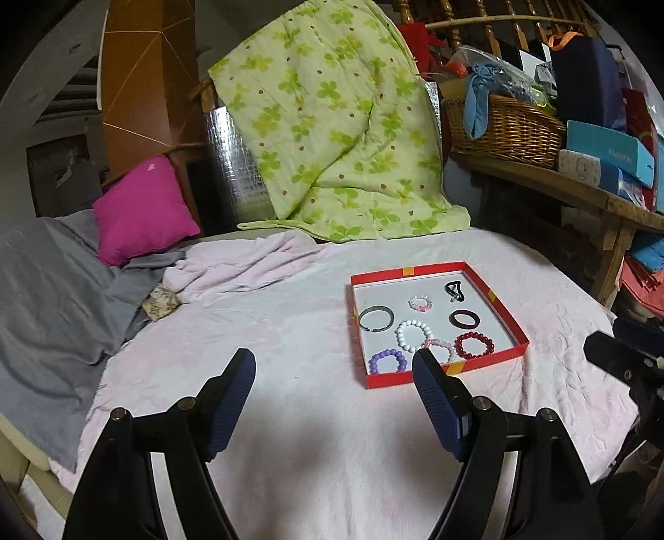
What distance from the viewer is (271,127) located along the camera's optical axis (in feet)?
2.822

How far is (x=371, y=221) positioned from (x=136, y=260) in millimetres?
814

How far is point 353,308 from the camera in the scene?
0.492m

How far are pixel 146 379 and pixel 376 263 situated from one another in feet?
1.953

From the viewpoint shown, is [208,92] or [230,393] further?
[208,92]

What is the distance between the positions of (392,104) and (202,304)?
3.246ft

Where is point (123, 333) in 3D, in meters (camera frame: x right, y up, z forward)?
(-0.551, -0.128, 0.498)

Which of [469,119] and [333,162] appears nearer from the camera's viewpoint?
[469,119]

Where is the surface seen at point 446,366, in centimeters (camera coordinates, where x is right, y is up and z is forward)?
(15.5, -11.0, 30.6)

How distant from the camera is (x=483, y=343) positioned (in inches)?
13.81

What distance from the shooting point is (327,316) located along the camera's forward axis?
0.482 m

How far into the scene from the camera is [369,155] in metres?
0.916

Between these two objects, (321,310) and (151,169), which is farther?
(151,169)

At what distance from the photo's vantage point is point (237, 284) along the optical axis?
651 millimetres

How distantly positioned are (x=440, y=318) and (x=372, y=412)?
0.701ft

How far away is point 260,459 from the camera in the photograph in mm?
255

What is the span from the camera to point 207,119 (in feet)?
2.791

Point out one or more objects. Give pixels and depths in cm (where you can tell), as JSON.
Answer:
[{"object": "wicker basket", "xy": [504, 131], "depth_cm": 54.7}, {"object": "red-rimmed tray", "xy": [509, 320], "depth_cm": 35.8}, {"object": "metal bangle", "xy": [375, 318]}, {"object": "black clip", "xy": [454, 289], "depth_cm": 48.2}, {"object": "dark ring", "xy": [464, 318]}, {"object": "wooden shelf", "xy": [581, 195]}]
